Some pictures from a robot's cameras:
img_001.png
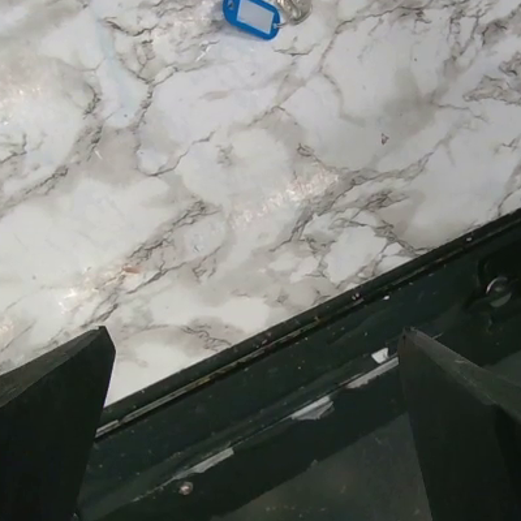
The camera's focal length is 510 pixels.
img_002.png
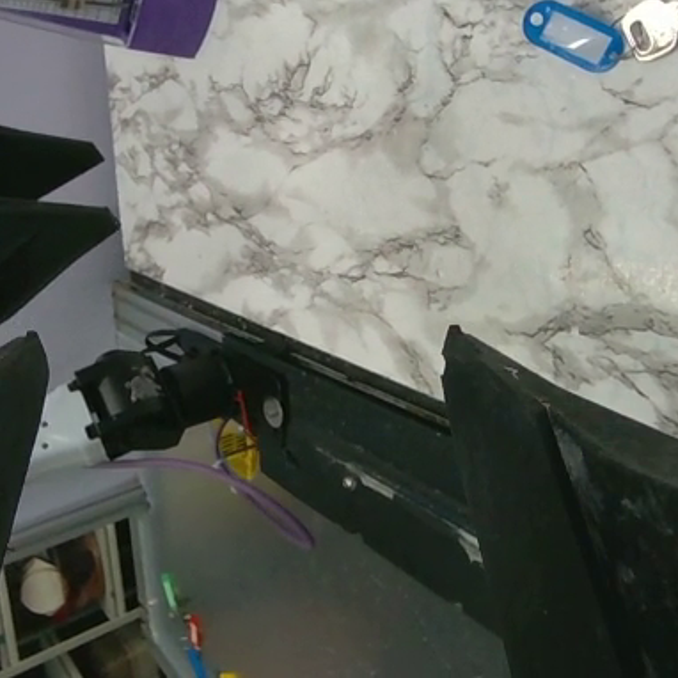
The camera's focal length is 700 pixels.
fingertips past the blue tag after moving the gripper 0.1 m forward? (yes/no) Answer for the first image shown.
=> no
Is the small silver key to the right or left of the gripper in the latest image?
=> right
